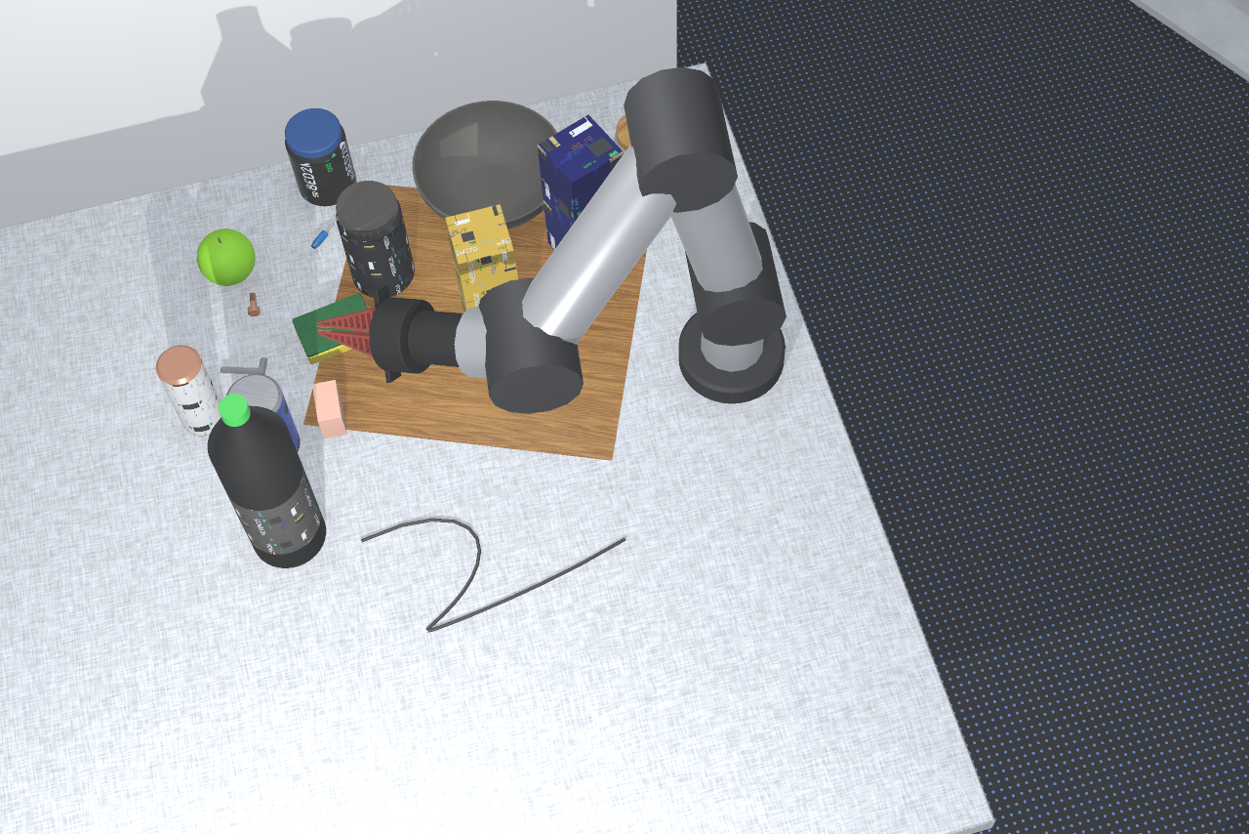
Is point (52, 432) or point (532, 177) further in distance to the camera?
point (532, 177)

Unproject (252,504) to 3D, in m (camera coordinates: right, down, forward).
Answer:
(-0.405, 0.095, 1.982)

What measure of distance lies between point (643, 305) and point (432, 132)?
36.2 cm

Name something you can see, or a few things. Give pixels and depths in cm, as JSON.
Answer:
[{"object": "can", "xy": [189, 389], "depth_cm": 211.9}, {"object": "jar", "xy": [375, 237], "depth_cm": 218.8}]

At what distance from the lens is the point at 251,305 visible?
2295mm

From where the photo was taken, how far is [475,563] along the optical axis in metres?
2.12

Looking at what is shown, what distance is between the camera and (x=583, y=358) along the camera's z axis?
225.7 cm

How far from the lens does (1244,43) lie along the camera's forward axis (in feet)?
11.83

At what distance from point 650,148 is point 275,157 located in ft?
3.40

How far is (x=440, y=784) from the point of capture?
2002mm

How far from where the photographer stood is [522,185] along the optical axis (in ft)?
7.81

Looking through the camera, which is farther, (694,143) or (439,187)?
(439,187)

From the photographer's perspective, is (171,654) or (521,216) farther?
(521,216)

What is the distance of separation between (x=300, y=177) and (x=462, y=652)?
66.8cm

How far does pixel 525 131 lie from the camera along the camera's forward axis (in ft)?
7.83

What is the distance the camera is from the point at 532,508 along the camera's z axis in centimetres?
216.1

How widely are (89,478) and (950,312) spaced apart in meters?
1.72

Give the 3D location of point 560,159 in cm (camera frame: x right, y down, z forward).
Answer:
(-7.5, -30.3, 214.7)
